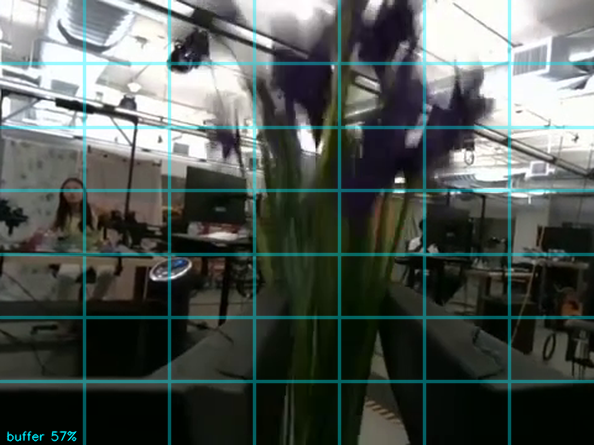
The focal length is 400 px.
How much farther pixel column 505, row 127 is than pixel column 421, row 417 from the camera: 433 centimeters.
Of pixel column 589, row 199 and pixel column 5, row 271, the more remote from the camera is pixel column 589, row 199.
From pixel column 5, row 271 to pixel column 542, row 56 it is 426 centimeters.
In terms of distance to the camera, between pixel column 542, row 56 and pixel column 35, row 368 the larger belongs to pixel column 542, row 56.
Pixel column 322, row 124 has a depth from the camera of 9 centimeters.
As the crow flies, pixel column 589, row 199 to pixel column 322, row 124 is 537 centimeters.
